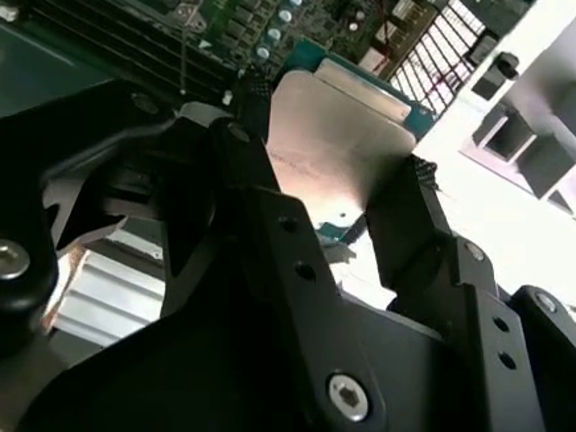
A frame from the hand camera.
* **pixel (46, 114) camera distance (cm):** 8.9
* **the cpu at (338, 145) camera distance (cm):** 14.7
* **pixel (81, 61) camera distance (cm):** 35.2
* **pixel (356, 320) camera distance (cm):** 8.5
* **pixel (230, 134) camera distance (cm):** 10.8
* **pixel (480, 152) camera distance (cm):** 40.7
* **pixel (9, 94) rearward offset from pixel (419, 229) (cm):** 15.8
